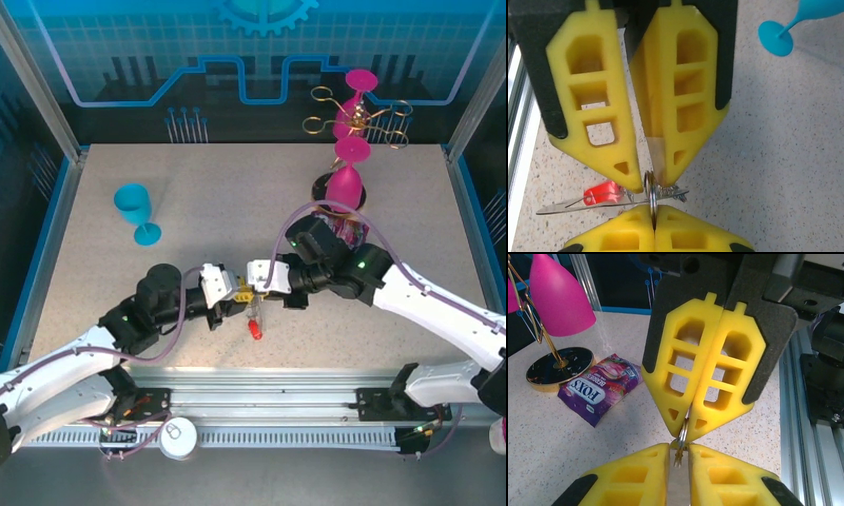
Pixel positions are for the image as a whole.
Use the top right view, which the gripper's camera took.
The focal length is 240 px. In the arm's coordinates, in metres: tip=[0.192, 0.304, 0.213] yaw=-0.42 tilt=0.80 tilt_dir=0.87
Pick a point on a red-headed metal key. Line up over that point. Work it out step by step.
Red-headed metal key: at (603, 194)
Going straight down, the gripper lands at: (608, 208)
Gap right in the image ≈ -0.007 m
Gap up in the image ≈ 0.016 m
Image right, in the arm's axes = (cos(yaw), sin(yaw)) = (cos(-0.42), sin(-0.42)) = (0.913, -0.408)
Image up, in the arm's axes = (-sin(yaw), cos(yaw)) = (0.408, 0.913)
Move = gap right × image right + gap up × image up = -0.007 × (0.913, -0.408) + 0.016 × (0.408, 0.913) = (0.000, 0.017) m
Target = tip + move = (0.192, 0.304) + (0.000, 0.017) = (0.192, 0.321) m
Distance to move = √(0.000² + 0.017²) = 0.017 m
Already lined up (within 0.02 m)? 0.017 < 0.02, so yes
